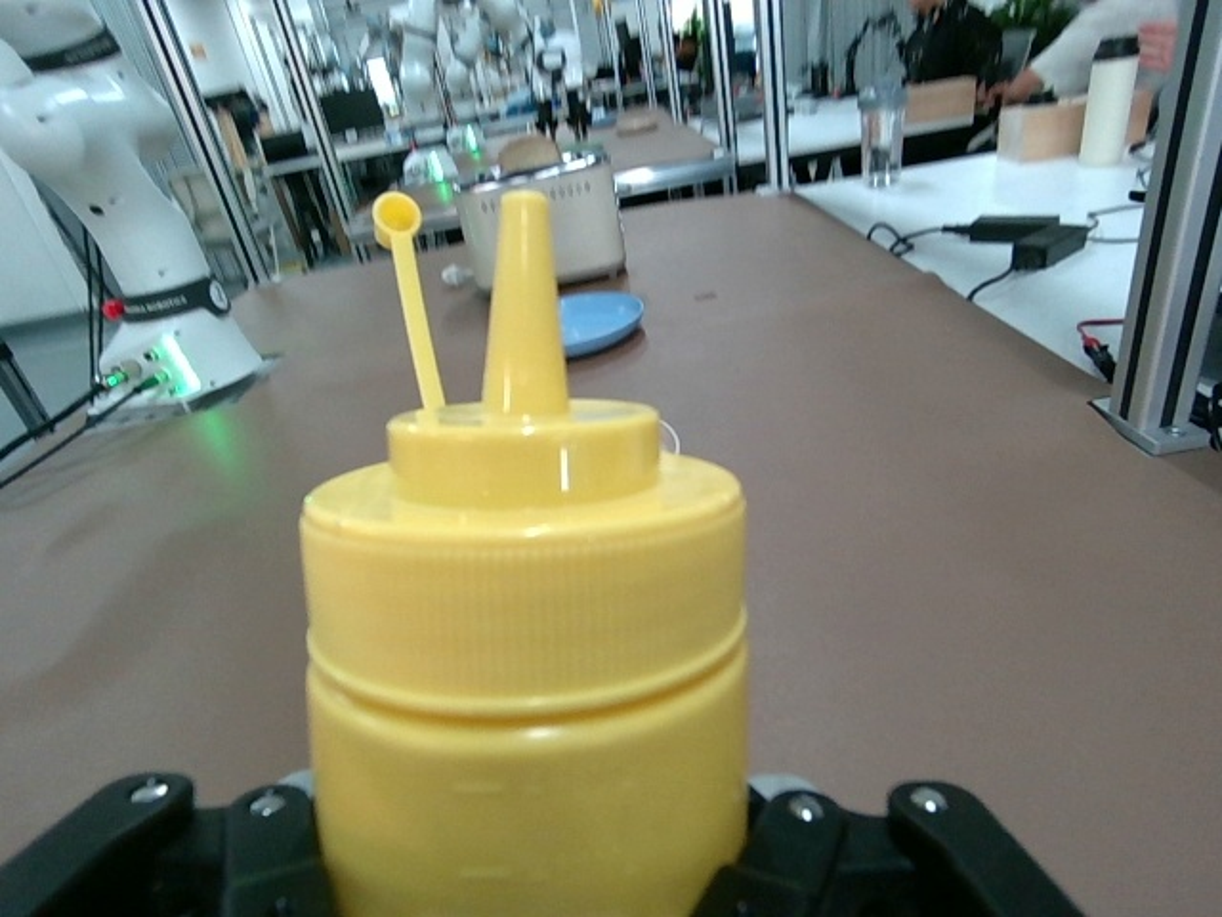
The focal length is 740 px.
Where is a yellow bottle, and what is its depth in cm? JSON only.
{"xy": [527, 679], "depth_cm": 7.6}
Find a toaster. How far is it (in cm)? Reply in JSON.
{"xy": [579, 182], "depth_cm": 110.9}
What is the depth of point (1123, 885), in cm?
29.3
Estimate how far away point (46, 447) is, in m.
0.932
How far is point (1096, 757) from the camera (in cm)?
34.2
